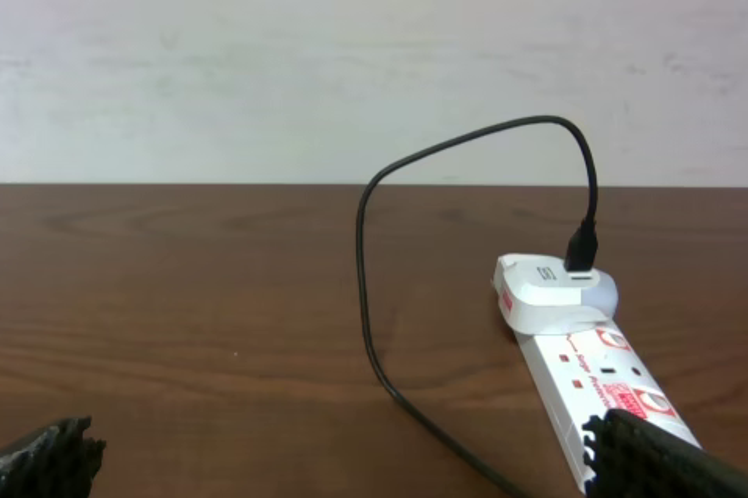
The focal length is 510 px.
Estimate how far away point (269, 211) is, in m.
0.55
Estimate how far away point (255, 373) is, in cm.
33.9
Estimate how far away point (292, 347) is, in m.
0.36
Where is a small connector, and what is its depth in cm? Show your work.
Location: (581, 249)
Opposite edges: (576, 271), (589, 221)
Size in pixels = √((589 − 576)² + (271 − 221)²) = 52 px
Real size ≈ 3.4 cm
Distance from the camera = focal length × real size ÷ size in pixels = 510 × 3.4 ÷ 52 = 33.3 cm
